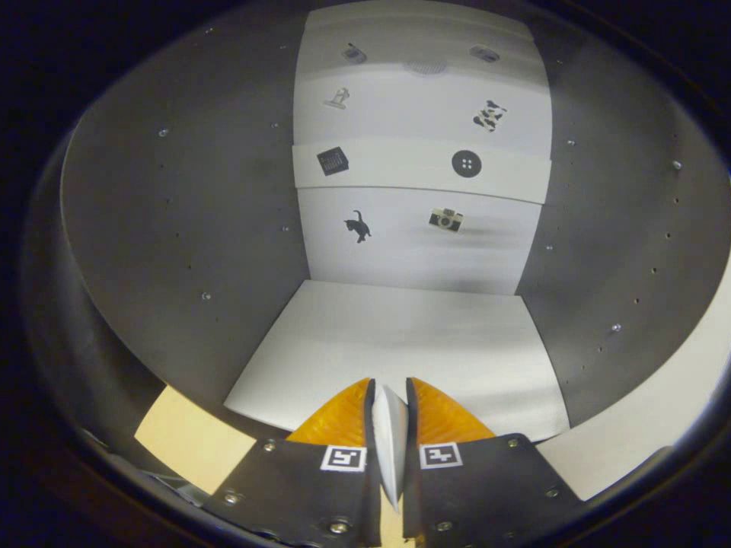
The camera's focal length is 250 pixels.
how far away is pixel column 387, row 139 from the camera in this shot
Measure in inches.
Its depth is about 10.9 in.
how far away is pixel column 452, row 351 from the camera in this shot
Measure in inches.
Its depth is about 9.6 in.
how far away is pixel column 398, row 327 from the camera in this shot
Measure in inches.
Its depth is about 11.1 in.
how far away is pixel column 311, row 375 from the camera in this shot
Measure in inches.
Its depth is about 8.9 in.
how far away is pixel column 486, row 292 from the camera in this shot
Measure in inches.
Its depth is about 14.0 in.
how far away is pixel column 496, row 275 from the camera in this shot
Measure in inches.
Its depth is about 13.4 in.
